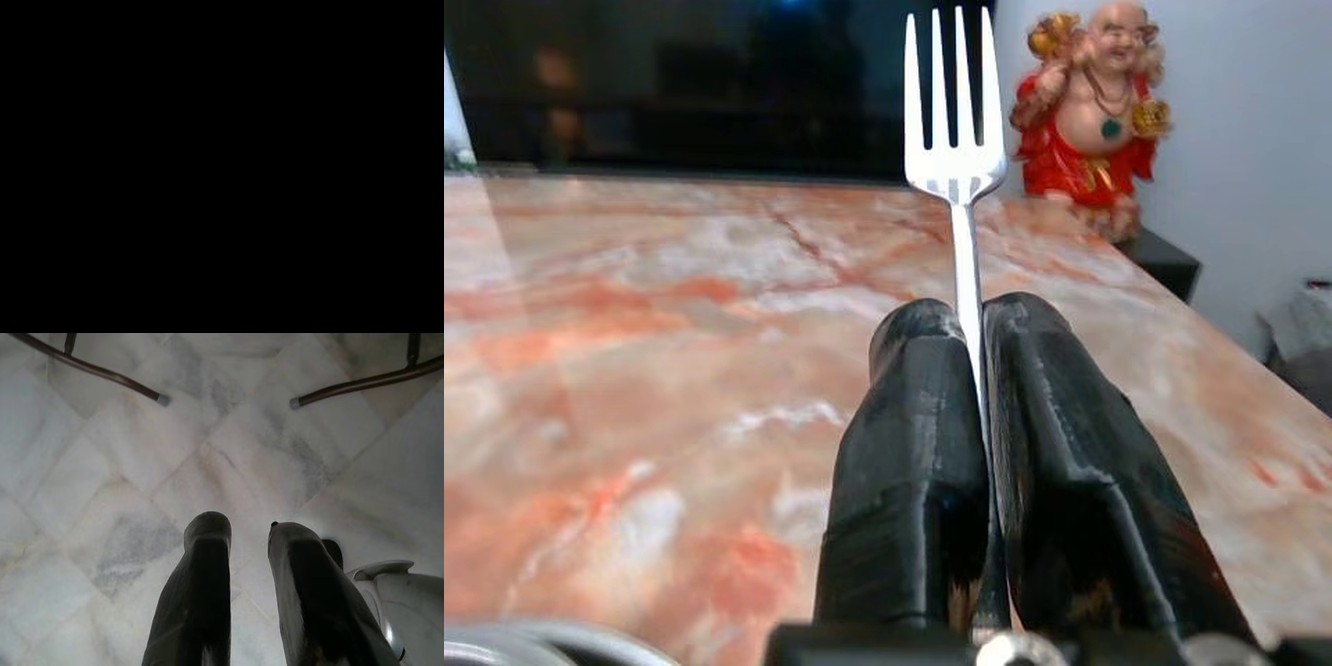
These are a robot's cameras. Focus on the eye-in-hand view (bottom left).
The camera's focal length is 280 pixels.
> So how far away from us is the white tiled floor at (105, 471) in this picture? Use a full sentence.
Measured from the camera, the white tiled floor at (105, 471) is 71.8 cm away.
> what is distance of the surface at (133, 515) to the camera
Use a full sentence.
The surface at (133, 515) is at a depth of 69.8 cm.
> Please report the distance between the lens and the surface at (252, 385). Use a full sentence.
From the viewpoint of this photo, the surface at (252, 385) is 68.3 cm away.
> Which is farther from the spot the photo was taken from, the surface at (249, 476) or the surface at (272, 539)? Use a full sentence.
Of the surface at (249, 476) and the surface at (272, 539), the more distant from the viewpoint is the surface at (249, 476).
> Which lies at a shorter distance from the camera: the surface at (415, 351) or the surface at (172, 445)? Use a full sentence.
Looking at the surface at (415, 351) and the surface at (172, 445), what sits nearer the lens is the surface at (415, 351).
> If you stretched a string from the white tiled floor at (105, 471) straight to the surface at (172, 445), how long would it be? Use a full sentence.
The white tiled floor at (105, 471) and the surface at (172, 445) are 18.9 cm apart.
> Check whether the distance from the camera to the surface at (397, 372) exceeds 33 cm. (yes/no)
yes
